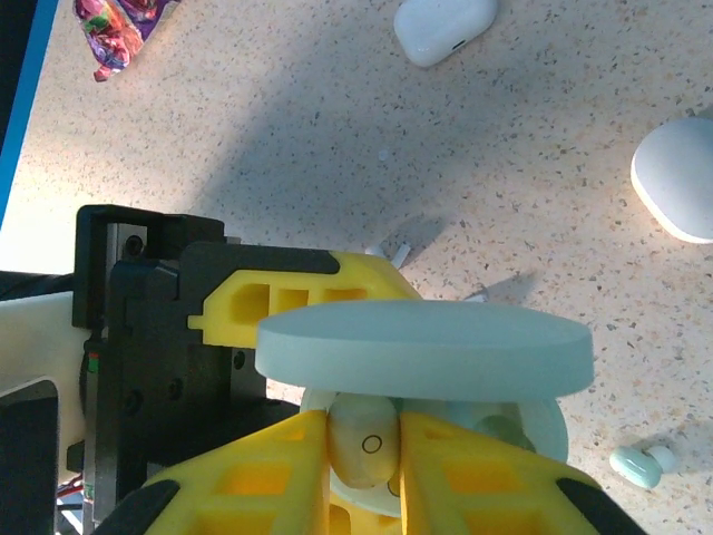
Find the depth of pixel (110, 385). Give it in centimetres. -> About 10.9 cm
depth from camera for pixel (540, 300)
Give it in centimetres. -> About 24.2 cm
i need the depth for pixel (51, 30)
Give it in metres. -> About 0.488 m
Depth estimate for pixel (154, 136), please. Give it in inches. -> About 15.6 in
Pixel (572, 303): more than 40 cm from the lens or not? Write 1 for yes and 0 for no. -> 0
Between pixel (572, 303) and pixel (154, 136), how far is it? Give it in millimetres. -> About 372 mm
